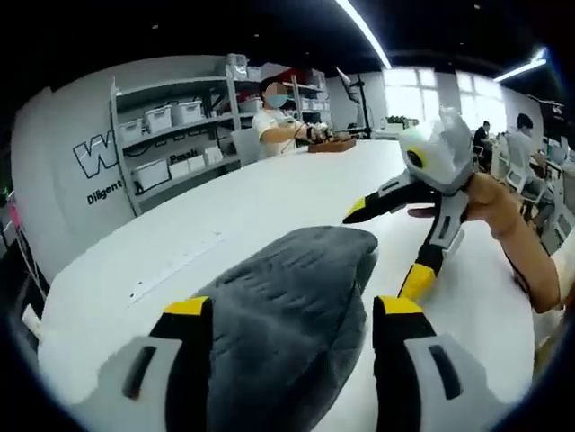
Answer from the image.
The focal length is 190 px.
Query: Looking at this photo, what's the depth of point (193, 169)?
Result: 2.071 m
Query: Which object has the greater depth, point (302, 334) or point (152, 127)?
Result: point (152, 127)
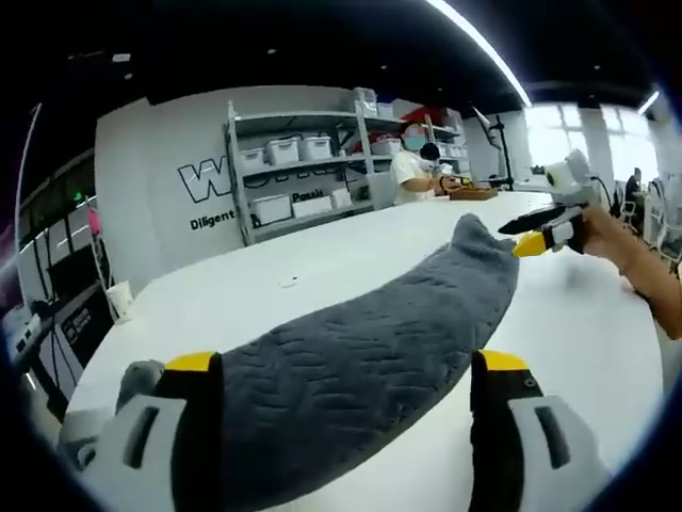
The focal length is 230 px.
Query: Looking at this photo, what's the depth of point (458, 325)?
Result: 0.199 m
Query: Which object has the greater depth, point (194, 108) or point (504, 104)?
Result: point (504, 104)
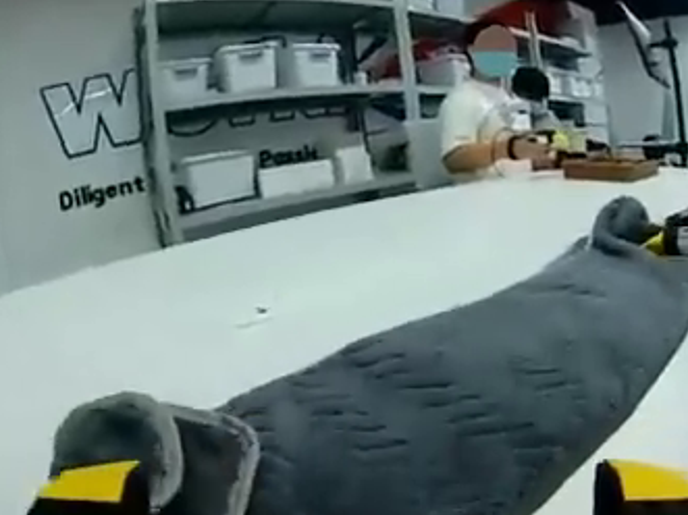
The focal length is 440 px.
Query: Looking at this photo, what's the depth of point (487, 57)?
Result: 1.583 m
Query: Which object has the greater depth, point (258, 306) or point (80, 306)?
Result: point (80, 306)
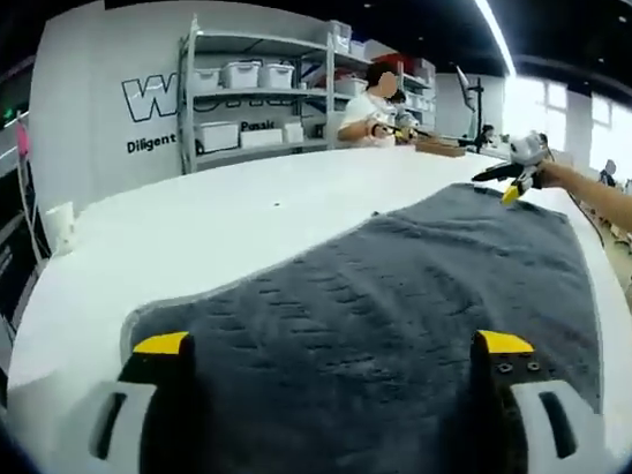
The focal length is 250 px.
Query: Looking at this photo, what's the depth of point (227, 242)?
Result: 0.304 m
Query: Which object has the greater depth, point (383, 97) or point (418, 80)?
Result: point (418, 80)
